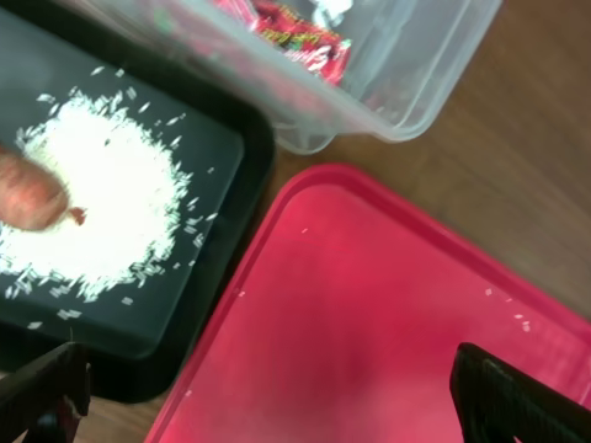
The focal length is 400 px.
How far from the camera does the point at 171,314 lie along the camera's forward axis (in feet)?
0.856

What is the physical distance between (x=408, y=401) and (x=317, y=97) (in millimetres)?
274

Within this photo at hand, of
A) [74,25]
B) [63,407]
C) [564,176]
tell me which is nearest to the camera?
[63,407]

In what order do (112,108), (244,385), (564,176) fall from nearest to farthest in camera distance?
(112,108)
(244,385)
(564,176)

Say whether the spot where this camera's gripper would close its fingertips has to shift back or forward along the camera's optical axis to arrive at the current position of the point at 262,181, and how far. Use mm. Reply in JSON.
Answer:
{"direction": "forward", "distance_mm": 141}

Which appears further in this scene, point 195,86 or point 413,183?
point 413,183

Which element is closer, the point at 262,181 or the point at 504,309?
the point at 262,181

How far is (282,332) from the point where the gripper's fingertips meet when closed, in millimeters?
203

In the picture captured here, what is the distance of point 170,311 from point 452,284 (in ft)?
0.751

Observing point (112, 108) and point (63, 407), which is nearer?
point (63, 407)

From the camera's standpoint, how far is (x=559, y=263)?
38.9 cm

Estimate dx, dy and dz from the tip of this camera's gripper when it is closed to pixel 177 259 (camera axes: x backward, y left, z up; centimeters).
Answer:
(-16.4, 7.1, 0.9)

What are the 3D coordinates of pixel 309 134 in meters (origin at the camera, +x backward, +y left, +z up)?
(-0.279, -0.009, 0.060)

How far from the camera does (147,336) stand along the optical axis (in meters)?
0.257

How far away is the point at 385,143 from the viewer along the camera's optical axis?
309 mm

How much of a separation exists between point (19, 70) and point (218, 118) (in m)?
0.115

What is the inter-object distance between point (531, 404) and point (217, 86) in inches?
7.92

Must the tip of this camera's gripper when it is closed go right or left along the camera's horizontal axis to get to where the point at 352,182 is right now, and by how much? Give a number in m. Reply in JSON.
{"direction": "right", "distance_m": 0.047}

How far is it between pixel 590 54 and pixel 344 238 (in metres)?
0.292

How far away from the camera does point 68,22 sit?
20.5cm

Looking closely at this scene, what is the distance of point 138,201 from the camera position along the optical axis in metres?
0.246

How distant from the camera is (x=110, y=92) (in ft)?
0.765

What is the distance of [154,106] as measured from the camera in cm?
24.3

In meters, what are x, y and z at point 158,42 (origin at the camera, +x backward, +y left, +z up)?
(-0.234, 0.082, 0.107)

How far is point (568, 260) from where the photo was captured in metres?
0.393

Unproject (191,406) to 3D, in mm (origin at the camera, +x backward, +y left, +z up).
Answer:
(-273, 73, -129)

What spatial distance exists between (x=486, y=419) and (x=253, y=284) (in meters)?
0.208
